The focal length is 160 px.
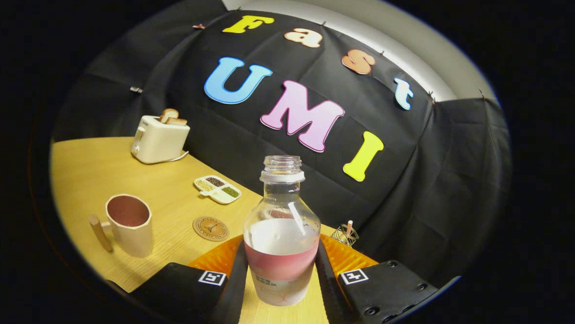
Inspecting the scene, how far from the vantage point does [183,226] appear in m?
0.258

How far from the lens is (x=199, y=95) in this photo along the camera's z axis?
0.672 metres

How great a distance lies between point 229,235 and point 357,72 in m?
1.052

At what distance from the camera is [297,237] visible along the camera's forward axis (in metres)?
0.093

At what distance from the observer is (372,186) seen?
0.791 m

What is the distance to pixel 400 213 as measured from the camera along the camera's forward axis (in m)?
0.714

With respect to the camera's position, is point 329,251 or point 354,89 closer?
point 329,251

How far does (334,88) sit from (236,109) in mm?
512

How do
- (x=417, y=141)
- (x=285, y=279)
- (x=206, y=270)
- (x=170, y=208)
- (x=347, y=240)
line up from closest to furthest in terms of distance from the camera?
1. (x=206, y=270)
2. (x=285, y=279)
3. (x=170, y=208)
4. (x=347, y=240)
5. (x=417, y=141)

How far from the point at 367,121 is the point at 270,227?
84.8 centimetres

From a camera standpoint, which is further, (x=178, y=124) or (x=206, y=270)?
(x=178, y=124)

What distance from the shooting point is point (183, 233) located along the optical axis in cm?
23.5

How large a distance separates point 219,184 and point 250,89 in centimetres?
53.0

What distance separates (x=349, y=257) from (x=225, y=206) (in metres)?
0.409

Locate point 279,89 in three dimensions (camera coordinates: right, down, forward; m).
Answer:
(-0.038, -0.403, 0.700)

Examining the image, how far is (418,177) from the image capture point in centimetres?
72.0

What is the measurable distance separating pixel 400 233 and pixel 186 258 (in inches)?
38.13

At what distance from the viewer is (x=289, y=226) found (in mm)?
96

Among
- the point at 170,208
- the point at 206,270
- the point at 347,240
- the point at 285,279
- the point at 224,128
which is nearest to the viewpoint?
the point at 206,270

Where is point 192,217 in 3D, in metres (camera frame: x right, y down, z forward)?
(-0.226, 0.146, 0.305)

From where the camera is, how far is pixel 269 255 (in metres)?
0.088

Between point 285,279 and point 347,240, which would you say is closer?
point 285,279

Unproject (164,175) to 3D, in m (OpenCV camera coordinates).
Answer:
(-0.408, 0.046, 0.412)
